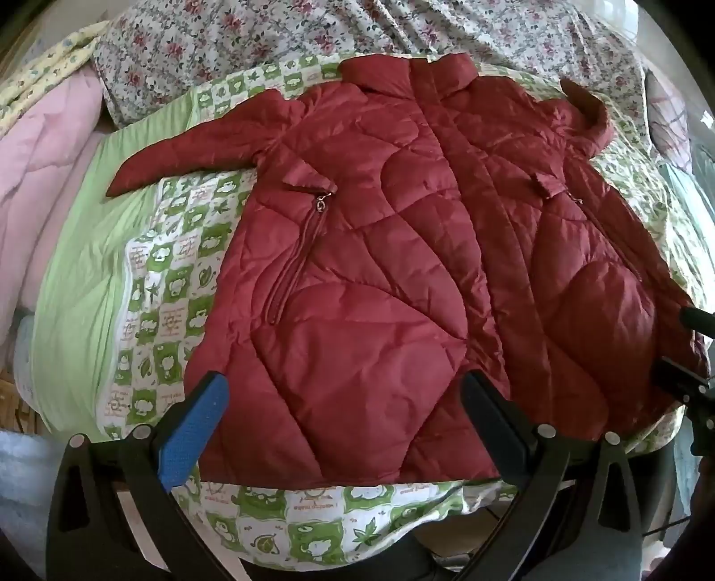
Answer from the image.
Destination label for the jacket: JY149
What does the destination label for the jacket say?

The destination label for the jacket says JY149.

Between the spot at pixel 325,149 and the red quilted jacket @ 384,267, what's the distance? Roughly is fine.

around 18 centimeters

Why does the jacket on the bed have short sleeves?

It actually has long sleeves, and one of them is stretched out to the left.

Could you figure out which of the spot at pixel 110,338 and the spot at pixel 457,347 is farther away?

the spot at pixel 110,338

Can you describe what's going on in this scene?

A dark red quilted jacket is spread out on patterned green and white bedding, with floral fabric behind it and pink padded fabric off to the left. Black gripper fingers reach in from the bottom of the view, and one has a blue pad.

